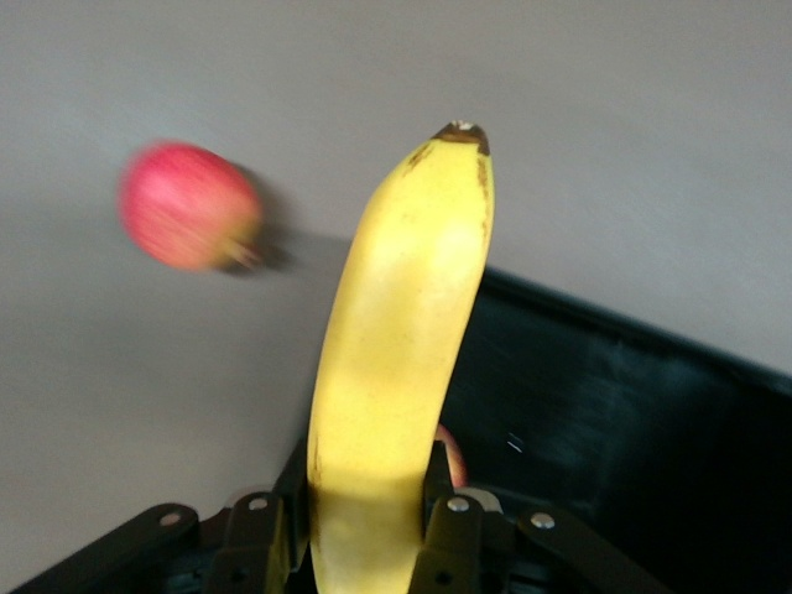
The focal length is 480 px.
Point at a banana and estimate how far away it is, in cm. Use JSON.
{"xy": [413, 269], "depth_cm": 11.7}
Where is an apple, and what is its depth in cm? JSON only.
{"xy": [191, 210], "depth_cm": 27.1}
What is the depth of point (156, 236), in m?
0.276
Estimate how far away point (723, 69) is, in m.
0.339
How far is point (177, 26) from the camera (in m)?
0.320
